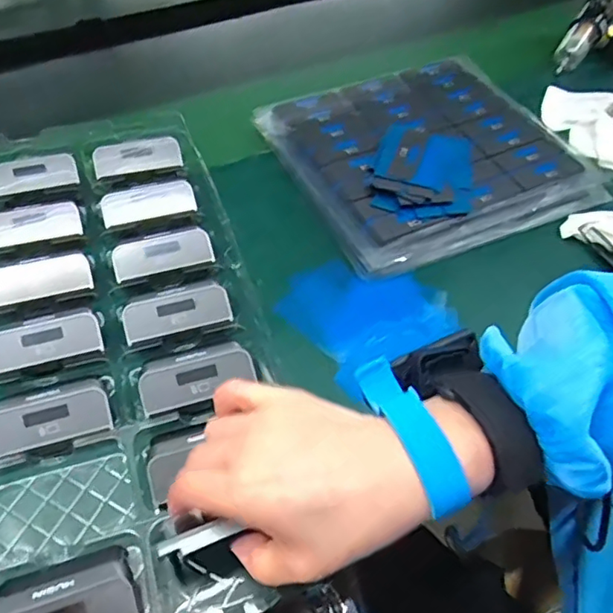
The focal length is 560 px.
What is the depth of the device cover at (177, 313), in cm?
40.2
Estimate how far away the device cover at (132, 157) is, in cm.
49.8
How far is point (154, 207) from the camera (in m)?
0.463
